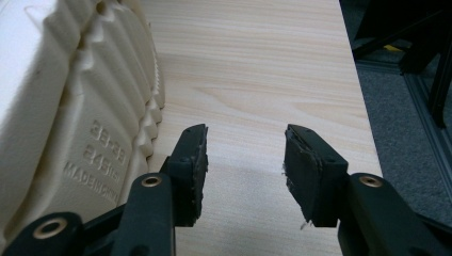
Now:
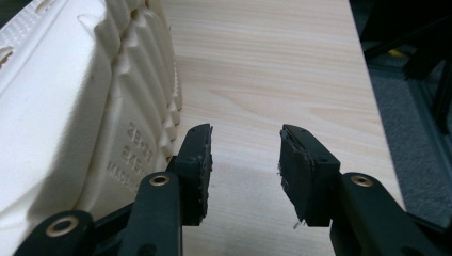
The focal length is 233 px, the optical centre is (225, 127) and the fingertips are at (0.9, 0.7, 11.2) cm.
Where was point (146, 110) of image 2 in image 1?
[117, 108]
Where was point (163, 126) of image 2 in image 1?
[141, 124]
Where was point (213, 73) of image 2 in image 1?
[197, 70]
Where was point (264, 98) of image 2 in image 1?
[250, 95]
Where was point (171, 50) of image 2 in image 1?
[150, 47]
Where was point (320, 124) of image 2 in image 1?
[305, 119]
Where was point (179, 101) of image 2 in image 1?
[161, 99]
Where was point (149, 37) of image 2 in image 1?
[120, 33]
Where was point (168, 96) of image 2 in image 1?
[147, 94]
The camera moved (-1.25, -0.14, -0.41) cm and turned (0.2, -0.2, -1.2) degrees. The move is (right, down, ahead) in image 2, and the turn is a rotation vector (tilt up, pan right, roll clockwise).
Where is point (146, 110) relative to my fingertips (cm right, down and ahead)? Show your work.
In image 1: (117, 108)
Lens distortion: small
Corrected for the turn = (117, 108) rotated by (-0.2, 0.2, 1.2) degrees = (118, 107)
Shift in x = 118 - 146 = -28 px
Pixels from centre = 118 - 225 = -107 px
Depth = (focal length * move right - pixels from centre * move ahead) / shift = (233 * (-1.25) - (-107) * (-0.41)) / (-28) = (-291.25 - 43.87) / (-28) = -335.12 / (-28) = 12.0 cm
Right of the camera = (x - centre x) * depth / focal length = (146 - 225) * 12.0 / 233 = -4.1 cm
Down from the camera = (y - centre y) * depth / focal length = (110 - 127) * 12.0 / 233 = -0.9 cm
From the fingertips = (right, down, depth) - fingertips = (-4.1, -0.9, 12.0) - (0.9, 0.7, 11.2) = (-5.0, -1.6, 0.8) cm
Would closing now pinch that exact spot? maybe
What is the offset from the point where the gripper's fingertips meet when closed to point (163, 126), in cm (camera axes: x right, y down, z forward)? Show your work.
In image 1: (141, 124)
Lens distortion: small
Corrected for the turn = (141, 124) rotated by (-0.2, 0.2, 1.2) degrees = (142, 123)
Shift in x = 142 - 163 = -21 px
Pixels from centre = 142 - 225 = -83 px
Depth = (focal length * move right - pixels from centre * move ahead) / shift = (233 * (-1.25) - (-83) * (-0.41)) / (-21) = (-291.25 - 34.03) / (-21) = -325.28 / (-21) = 15.5 cm
Right of the camera = (x - centre x) * depth / focal length = (163 - 225) * 15.5 / 233 = -4.1 cm
Down from the camera = (y - centre y) * depth / focal length = (126 - 127) * 15.5 / 233 = -0.1 cm
From the fingertips = (right, down, depth) - fingertips = (-4.1, -0.1, 15.5) - (0.9, 0.7, 11.2) = (-5.0, -0.8, 4.3) cm
Would closing now pinch that exact spot? no
